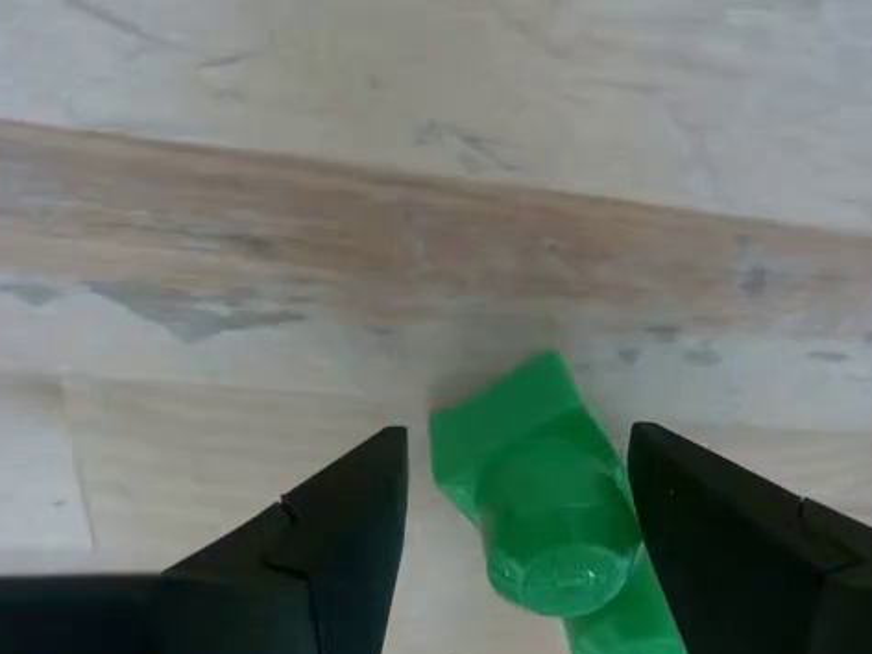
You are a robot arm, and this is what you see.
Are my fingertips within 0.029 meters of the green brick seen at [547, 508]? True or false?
True
